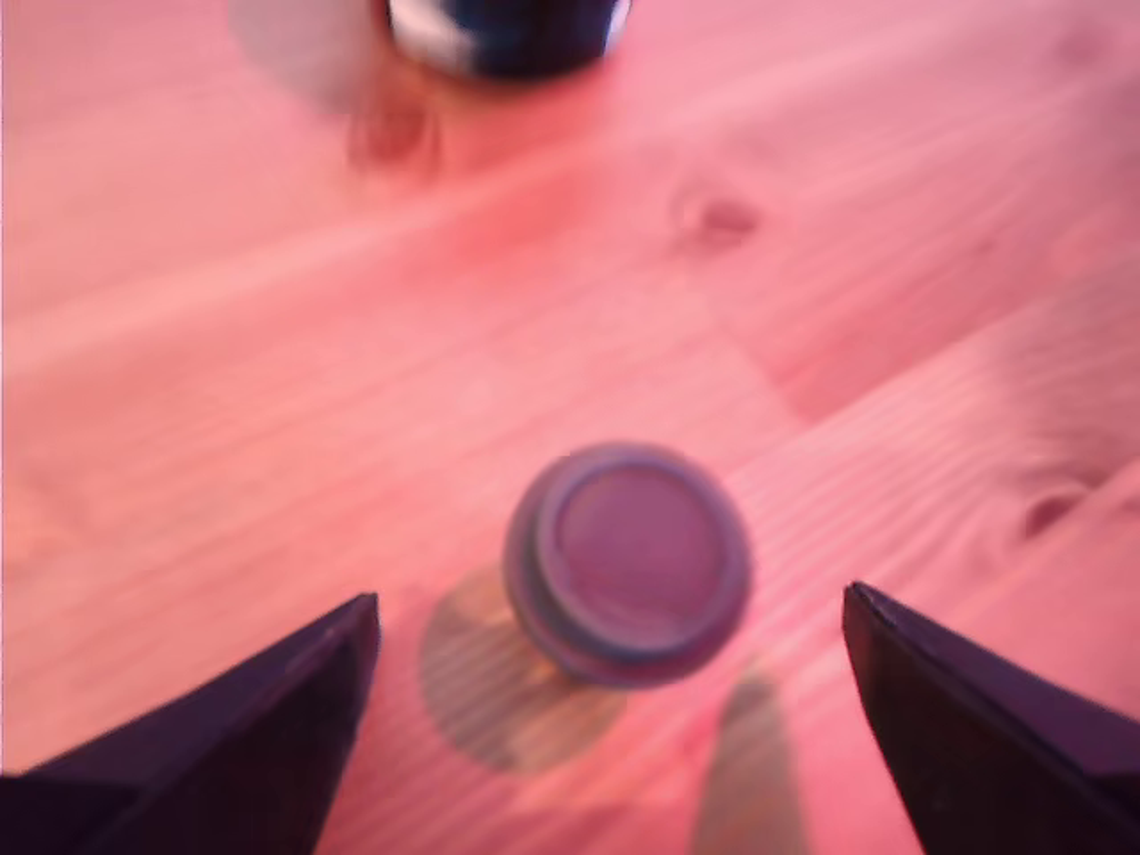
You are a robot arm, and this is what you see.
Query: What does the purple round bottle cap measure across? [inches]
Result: ~1.3 inches
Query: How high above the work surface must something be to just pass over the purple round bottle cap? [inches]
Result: ~1.7 inches
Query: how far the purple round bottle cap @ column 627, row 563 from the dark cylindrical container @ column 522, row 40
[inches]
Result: ~5.6 inches
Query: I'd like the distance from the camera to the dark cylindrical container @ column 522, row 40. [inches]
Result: ~7.6 inches
